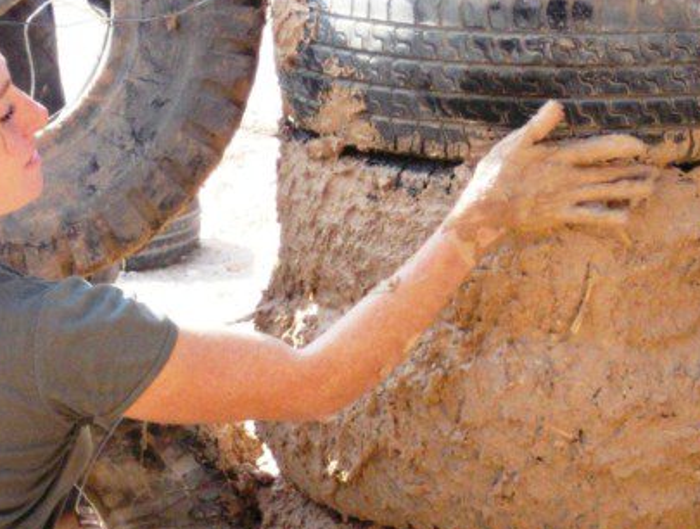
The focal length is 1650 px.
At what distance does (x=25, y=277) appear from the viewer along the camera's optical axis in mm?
2346

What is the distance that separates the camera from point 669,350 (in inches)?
111

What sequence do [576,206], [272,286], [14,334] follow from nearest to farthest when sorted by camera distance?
1. [14,334]
2. [576,206]
3. [272,286]

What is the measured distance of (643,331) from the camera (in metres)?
2.80

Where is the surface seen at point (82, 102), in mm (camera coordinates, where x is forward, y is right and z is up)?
(3638, -593, 358)

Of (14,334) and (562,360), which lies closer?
(14,334)

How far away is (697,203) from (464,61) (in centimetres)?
45

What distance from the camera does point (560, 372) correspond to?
2.80m

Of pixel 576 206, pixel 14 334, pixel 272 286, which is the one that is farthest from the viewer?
pixel 272 286

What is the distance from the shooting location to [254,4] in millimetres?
3566

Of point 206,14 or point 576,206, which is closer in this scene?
point 576,206

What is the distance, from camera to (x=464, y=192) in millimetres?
2604

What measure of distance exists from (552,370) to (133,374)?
843mm

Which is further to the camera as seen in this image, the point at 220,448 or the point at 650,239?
the point at 220,448

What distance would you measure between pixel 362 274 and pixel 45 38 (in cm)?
197

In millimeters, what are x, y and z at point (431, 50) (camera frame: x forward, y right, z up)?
(2763, 136, 356)

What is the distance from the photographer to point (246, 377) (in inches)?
92.0

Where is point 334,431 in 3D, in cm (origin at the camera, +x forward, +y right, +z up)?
(305, -3, -31)

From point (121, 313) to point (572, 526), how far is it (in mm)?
998

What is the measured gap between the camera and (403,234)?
2880 mm

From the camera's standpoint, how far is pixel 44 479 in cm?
242

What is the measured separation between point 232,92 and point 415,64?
0.87 metres

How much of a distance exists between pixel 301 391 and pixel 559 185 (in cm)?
56
